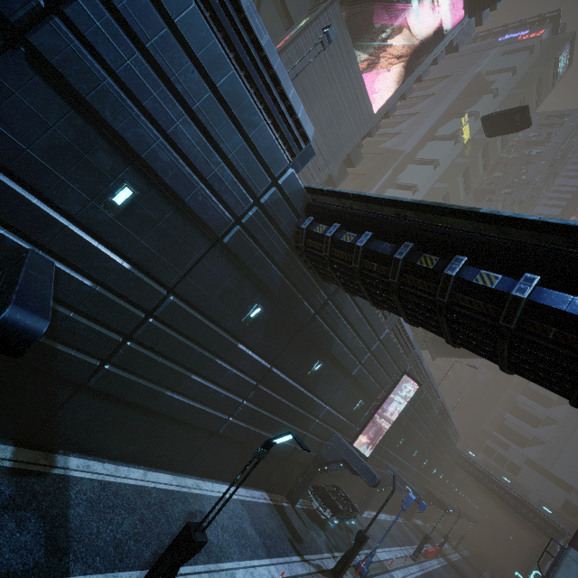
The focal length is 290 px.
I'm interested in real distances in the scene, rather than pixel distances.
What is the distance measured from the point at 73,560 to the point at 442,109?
71431 millimetres

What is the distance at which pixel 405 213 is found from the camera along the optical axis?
323 inches

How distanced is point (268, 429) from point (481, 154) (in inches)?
2270

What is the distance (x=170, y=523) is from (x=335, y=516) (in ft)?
38.0

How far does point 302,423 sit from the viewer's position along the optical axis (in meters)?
16.2

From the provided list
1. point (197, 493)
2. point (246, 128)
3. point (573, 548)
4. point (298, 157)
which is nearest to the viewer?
point (246, 128)

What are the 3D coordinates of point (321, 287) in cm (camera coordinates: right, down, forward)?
(152, -6, 1330)

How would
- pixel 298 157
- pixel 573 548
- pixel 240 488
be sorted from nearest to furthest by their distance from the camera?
pixel 298 157, pixel 240 488, pixel 573 548

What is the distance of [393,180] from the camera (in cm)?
5025

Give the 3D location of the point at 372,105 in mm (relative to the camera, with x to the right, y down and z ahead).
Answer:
(8021, -17647, 27750)

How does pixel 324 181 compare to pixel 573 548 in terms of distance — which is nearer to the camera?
pixel 573 548

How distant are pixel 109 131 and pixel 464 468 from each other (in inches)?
2206

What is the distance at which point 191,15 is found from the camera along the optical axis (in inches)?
276

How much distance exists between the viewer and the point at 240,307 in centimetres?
1119

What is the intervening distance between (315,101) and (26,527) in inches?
1031

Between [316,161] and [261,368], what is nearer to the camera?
[261,368]

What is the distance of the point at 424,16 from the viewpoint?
42000mm

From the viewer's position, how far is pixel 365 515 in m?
26.7

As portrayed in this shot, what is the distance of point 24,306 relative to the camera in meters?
4.51

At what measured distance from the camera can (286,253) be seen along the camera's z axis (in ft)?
37.0

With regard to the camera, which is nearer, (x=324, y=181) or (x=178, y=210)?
(x=178, y=210)

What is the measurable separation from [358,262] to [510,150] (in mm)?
82855

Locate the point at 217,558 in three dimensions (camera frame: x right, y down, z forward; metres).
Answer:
(-2.50, 9.39, 10.06)
